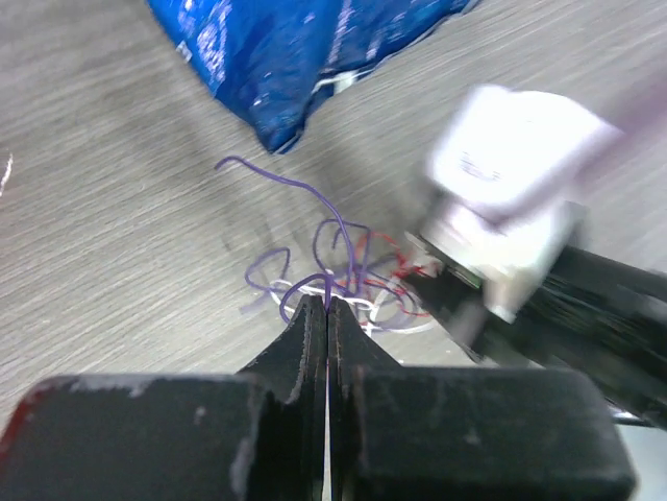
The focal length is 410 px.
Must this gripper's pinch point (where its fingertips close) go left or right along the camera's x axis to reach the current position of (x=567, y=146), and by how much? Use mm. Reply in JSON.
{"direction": "right", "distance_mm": 73}

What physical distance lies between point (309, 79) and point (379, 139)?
3.33 inches

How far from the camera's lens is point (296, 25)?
0.636 feet

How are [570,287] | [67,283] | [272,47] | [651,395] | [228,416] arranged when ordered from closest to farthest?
[228,416] < [651,395] < [570,287] < [272,47] < [67,283]

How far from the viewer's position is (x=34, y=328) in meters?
0.225

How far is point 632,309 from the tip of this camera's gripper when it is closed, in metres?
0.116

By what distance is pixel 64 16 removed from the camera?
0.623 feet

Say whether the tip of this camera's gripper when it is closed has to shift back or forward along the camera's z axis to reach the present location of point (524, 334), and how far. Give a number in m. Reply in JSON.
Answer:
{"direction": "forward", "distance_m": 0.027}

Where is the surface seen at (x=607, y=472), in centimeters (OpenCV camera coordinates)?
(2.0, 1.6, 2.9)

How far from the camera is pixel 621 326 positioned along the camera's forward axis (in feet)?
0.501

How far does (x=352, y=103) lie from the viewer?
0.849ft

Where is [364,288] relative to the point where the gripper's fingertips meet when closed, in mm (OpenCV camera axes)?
(25, 8, 157)

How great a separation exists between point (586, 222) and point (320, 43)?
31.5cm

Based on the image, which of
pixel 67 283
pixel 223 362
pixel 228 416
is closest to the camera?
pixel 228 416

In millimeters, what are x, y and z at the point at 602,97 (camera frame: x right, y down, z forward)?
(228, -132, 344)

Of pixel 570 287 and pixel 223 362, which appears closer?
pixel 570 287

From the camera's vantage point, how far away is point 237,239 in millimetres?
256

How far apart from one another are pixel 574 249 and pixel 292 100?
147 mm

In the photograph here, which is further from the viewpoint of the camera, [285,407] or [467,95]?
[467,95]

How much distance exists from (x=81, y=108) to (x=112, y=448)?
0.732 ft

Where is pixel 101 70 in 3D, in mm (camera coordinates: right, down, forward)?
(-116, -91, 202)

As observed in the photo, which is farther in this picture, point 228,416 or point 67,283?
point 67,283

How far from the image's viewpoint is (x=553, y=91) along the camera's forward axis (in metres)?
0.321

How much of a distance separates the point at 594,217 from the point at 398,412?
0.434 m

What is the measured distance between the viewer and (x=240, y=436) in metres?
0.031

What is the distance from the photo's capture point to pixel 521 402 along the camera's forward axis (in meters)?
0.033

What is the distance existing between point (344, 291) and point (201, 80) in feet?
0.545
